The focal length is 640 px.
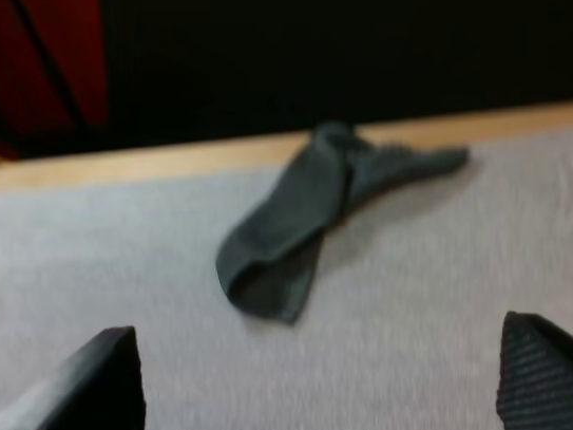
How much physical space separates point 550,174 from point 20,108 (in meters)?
1.212

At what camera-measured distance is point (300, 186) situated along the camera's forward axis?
2.315 feet

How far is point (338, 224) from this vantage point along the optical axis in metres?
0.688

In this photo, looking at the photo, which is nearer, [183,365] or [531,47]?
[183,365]

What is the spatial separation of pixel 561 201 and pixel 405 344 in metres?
0.231

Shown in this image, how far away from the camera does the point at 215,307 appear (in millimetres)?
638

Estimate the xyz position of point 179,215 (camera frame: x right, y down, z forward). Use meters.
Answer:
(-0.126, 0.000, 0.761)

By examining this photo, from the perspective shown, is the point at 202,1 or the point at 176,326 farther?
the point at 202,1

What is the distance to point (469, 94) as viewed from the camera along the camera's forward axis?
1.229 meters

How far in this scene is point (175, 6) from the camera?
1.280 meters

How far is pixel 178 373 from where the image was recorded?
1.925 ft

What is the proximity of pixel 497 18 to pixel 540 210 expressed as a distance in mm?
597

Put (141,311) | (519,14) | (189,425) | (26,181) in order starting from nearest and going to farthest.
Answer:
(189,425) < (141,311) < (26,181) < (519,14)

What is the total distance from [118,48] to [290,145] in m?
0.723

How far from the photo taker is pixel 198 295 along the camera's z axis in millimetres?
655

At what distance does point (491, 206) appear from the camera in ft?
2.173

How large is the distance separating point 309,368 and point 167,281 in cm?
20.0

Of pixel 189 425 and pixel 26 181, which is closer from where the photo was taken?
pixel 189 425

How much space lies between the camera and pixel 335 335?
58.2 centimetres

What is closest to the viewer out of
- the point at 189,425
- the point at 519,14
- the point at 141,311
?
the point at 189,425

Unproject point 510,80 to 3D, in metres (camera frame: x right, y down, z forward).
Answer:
(0.409, -0.245, 1.185)

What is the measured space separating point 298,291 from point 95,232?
28.5 cm

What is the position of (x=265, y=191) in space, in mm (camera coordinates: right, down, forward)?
(-25, -28, 759)
